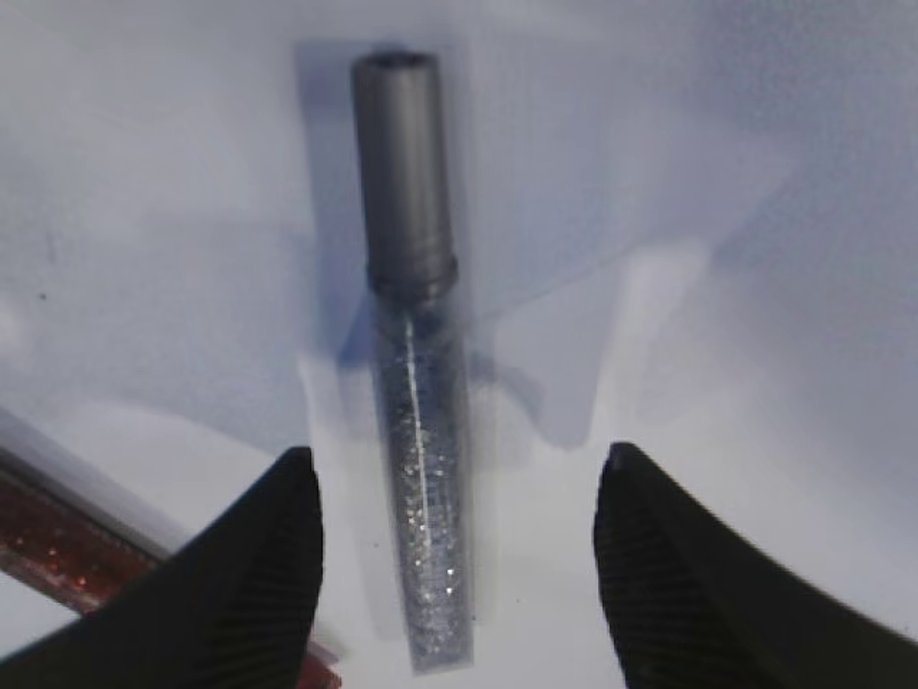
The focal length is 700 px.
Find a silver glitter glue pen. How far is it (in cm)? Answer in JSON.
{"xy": [396, 85], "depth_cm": 9.2}
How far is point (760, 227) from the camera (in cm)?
11.4
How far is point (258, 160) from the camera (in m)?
0.104
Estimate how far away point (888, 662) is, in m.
0.062
